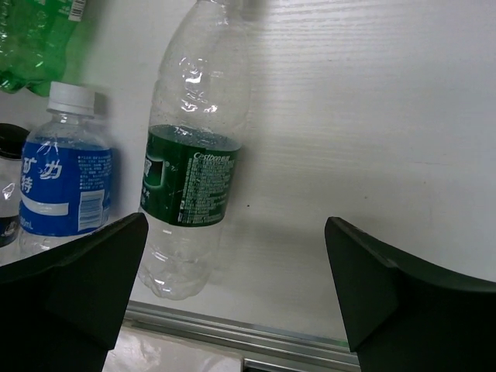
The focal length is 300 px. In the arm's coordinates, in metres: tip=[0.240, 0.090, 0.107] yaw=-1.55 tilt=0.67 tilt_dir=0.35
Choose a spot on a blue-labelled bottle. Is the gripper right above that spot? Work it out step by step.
Blue-labelled bottle: pixel (66, 190)
Spot straight below the gripper: (270, 181)
Error right in the picture ≈ -0.143 m
Error up in the picture ≈ -0.004 m
Picture right, in the arm's axes = (cos(yaw), sin(yaw)) = (cos(-1.55), sin(-1.55)) = (0.021, -1.000)
Picture up, in the arm's axes = (-sin(yaw), cos(yaw)) = (1.000, 0.021)
Move = error right × picture right + error up × picture up = -0.143 × (0.021, -1.000) + (-0.004) × (1.000, 0.021) = (-0.007, 0.143) m
Target = tip + move = (0.240, 0.090) + (-0.007, 0.143) = (0.233, 0.233) m
Distance to move = √((-0.007)² + 0.143²) = 0.143 m
Lined up (within 0.02 m)? 0.143 ≥ 0.02, so no
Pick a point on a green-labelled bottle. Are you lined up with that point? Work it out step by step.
Green-labelled bottle: pixel (191, 174)
Spot straight below the gripper: (270, 181)
Error right in the picture ≈ -0.040 m
Error up in the picture ≈ 0.015 m
Picture right, in the arm's axes = (cos(yaw), sin(yaw)) = (cos(-1.55), sin(-1.55)) = (0.021, -1.000)
Picture up, in the arm's axes = (-sin(yaw), cos(yaw)) = (1.000, 0.021)
Move = error right × picture right + error up × picture up = -0.040 × (0.021, -1.000) + 0.015 × (1.000, 0.021) = (0.014, 0.040) m
Target = tip + move = (0.240, 0.090) + (0.014, 0.040) = (0.254, 0.130) m
Distance to move = √(0.014² + 0.040²) = 0.042 m
Lined up (within 0.02 m)? 0.042 ≥ 0.02, so no
